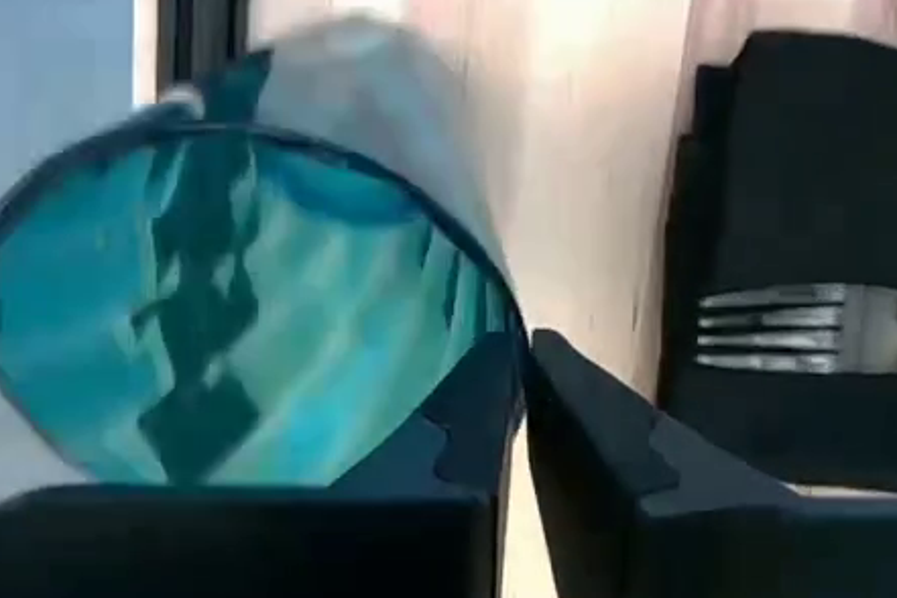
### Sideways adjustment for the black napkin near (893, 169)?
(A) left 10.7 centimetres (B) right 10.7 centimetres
B

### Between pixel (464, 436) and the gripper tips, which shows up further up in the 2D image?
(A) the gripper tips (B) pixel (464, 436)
A

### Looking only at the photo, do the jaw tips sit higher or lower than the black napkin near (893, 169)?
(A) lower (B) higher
A

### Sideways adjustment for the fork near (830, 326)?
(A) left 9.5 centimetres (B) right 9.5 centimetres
B

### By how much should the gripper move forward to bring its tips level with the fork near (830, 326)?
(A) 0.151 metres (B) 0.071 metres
B

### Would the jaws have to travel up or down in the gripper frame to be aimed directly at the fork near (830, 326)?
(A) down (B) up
A

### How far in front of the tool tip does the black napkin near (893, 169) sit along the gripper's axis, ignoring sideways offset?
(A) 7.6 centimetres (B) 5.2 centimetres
A

